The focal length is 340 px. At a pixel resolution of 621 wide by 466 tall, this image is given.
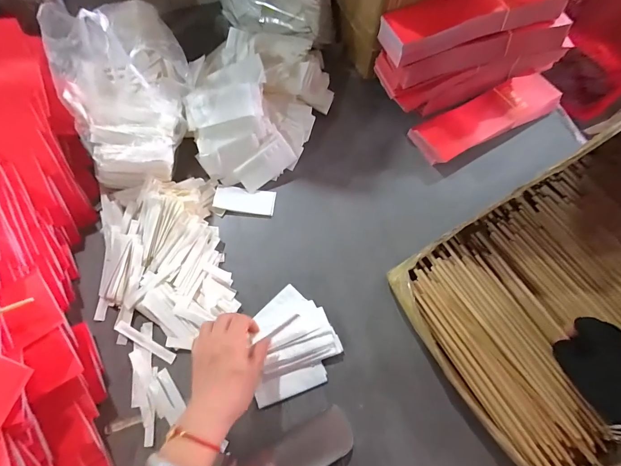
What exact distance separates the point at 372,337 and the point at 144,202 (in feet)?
1.25

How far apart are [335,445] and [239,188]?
1.289 ft

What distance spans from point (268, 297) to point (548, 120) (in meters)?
0.60

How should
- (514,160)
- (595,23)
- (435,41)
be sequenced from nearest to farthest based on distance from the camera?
(435,41) < (514,160) < (595,23)

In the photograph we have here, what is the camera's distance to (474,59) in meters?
0.56

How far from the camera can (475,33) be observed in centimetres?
52.8

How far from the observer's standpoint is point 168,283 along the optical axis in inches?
18.21

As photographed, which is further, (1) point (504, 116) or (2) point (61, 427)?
(1) point (504, 116)

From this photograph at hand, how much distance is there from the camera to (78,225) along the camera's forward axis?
1.633ft

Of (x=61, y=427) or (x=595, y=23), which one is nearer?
(x=61, y=427)

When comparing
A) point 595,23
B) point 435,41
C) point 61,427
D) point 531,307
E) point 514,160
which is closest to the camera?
point 61,427

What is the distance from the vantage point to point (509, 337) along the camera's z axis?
410 millimetres

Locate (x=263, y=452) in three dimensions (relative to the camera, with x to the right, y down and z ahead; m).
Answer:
(-0.057, 0.262, 0.387)

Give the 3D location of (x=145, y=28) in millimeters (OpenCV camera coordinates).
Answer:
(-255, -313, 528)

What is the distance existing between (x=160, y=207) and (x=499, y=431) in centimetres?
52.1

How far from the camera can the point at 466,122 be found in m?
0.59

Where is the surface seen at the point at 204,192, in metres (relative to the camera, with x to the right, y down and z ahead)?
(-0.172, -0.064, 0.541)

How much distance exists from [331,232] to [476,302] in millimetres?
220

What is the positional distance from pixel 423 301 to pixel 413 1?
1.505 feet

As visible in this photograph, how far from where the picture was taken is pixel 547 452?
0.37 m

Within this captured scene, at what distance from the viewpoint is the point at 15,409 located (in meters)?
0.33

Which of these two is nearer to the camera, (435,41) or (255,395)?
(255,395)

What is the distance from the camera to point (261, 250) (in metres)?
0.51
